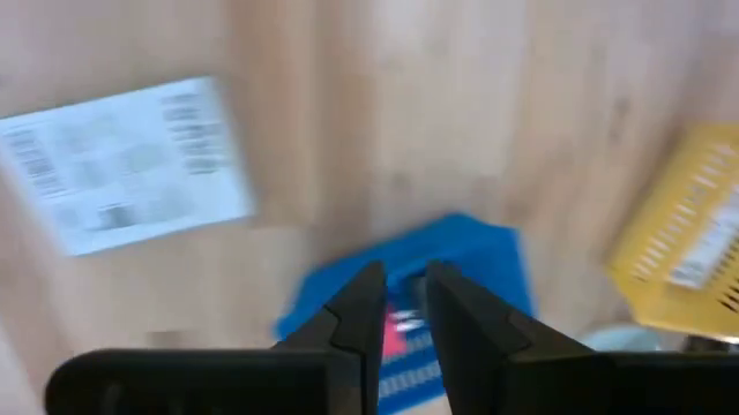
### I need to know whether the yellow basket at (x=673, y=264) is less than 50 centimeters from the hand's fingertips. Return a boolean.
true

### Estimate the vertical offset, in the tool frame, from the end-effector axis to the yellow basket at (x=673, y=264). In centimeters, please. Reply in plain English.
In the tool frame, the vertical correction needed to align with the yellow basket at (x=673, y=264) is 7.1 centimeters down.

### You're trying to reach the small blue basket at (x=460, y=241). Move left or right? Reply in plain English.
To bring the tool in line with the small blue basket at (x=460, y=241), nudge it right.

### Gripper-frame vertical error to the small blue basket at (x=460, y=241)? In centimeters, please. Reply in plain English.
In gripper coordinates, the vertical correction needed to align with the small blue basket at (x=460, y=241) is 4.0 centimeters down.

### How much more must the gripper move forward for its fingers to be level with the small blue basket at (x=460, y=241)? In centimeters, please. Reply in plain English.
Counting only the direction the gripper points, the small blue basket at (x=460, y=241) is ahead of the jaw tips by 10.6 centimeters.

